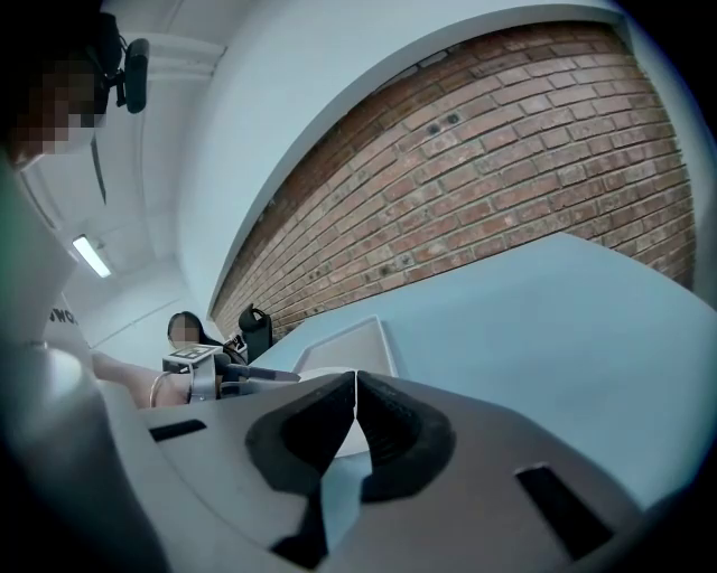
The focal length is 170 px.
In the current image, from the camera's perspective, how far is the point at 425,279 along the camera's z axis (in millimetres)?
589

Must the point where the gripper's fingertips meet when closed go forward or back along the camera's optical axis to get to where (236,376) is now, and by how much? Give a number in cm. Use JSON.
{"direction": "forward", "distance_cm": 6.3}

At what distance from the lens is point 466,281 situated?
1.298ft

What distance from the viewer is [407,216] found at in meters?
0.542

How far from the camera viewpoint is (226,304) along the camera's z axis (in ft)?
6.199

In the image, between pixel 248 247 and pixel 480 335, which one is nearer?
pixel 480 335

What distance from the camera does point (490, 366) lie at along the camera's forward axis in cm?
15.7

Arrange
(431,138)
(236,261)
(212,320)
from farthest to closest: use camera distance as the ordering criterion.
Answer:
1. (212,320)
2. (236,261)
3. (431,138)

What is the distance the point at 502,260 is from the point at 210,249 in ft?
6.216

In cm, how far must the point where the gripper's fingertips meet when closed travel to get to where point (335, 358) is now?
25.5

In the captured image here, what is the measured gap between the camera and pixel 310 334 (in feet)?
2.180

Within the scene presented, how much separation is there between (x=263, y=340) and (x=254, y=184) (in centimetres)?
85.4

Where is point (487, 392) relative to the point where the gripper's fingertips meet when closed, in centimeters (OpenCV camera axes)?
(14.0, 5.5, 2.5)

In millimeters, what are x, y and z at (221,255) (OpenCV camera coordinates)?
(-1065, -247, 1101)

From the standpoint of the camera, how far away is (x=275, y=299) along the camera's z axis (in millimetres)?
1168

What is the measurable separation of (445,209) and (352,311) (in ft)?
1.629

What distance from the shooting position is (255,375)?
180 mm

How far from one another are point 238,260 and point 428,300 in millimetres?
1472

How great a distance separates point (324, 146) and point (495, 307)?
2.570 ft

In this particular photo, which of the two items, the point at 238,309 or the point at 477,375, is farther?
the point at 238,309

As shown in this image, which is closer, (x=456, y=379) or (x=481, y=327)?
(x=456, y=379)

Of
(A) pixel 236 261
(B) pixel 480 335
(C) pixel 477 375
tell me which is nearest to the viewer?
(C) pixel 477 375

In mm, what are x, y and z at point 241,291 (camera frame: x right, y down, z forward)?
(-1125, 41, 1450)

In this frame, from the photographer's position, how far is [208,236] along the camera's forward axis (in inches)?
44.16

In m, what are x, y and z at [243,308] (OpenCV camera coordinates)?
(-1.205, 0.222, 1.585)

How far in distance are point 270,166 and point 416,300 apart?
0.754 m

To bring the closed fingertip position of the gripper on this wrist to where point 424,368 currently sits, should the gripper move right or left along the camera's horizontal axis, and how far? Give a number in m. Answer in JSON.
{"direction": "right", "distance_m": 0.100}
